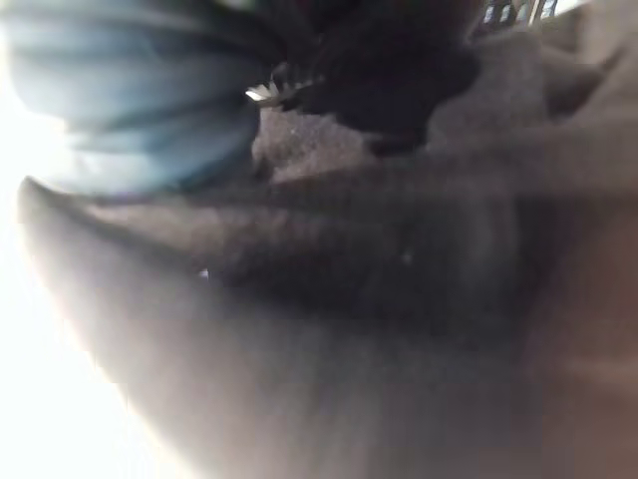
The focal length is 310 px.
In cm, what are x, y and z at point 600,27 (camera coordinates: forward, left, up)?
(7.7, -7.5, 5.7)

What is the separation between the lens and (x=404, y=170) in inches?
2.60

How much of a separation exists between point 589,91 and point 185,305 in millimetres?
93

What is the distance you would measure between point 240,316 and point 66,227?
0.045 metres

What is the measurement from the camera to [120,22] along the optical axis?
0.046m

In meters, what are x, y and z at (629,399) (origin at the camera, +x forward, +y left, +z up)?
(0.038, -0.040, -0.018)

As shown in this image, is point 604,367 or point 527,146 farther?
point 527,146

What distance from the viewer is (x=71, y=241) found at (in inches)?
2.55

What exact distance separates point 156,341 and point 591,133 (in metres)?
0.086

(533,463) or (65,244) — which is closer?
(533,463)

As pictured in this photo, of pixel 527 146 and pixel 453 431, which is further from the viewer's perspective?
pixel 527 146

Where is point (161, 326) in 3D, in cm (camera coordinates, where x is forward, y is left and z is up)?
(5.3, 2.4, -1.2)

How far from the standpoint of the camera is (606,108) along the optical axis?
0.061m

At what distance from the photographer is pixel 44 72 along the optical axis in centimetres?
4.9

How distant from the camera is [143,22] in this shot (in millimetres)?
47

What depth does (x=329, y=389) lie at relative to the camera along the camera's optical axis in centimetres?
4.5

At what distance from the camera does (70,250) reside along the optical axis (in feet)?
0.209

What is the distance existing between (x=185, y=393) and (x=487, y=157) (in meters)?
0.070

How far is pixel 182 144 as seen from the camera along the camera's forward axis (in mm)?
62

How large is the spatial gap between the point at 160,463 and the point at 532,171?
0.077 metres
